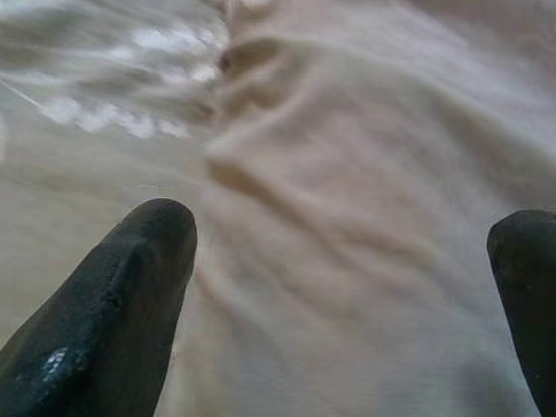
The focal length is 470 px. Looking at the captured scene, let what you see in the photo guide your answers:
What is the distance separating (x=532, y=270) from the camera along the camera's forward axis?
0.262 feet

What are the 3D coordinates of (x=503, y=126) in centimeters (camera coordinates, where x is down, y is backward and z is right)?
(-2.5, -13.6, 6.9)

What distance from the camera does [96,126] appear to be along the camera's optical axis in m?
0.209

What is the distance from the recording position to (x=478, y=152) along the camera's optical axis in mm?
133

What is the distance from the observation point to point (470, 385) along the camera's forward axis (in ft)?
0.366

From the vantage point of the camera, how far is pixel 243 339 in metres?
0.136

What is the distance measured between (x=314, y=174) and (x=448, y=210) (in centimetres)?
4.1

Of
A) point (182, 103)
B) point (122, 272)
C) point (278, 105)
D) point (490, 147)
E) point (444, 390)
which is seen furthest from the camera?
point (182, 103)

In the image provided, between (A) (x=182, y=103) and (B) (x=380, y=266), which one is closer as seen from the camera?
(B) (x=380, y=266)

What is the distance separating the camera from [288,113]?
15.4 centimetres

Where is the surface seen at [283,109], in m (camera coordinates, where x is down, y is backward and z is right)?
(-0.034, -0.156, 0.002)

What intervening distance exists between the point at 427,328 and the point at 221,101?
0.159 metres

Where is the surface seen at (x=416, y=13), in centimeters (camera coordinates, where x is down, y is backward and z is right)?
(-6.5, -14.9, 4.6)

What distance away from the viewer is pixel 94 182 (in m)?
0.200

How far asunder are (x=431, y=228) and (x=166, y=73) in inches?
6.25

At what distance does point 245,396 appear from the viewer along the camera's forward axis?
0.130 meters

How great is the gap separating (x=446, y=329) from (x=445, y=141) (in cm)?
5.5

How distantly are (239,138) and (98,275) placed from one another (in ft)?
0.360

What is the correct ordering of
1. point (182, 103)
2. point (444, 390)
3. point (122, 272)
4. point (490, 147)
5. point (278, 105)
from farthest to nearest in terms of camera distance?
point (182, 103) > point (278, 105) > point (490, 147) > point (444, 390) > point (122, 272)

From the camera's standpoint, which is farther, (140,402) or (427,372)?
(427,372)

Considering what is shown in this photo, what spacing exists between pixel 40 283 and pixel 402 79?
15.1 cm

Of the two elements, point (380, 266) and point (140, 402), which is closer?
point (140, 402)

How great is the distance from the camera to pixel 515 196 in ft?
0.427
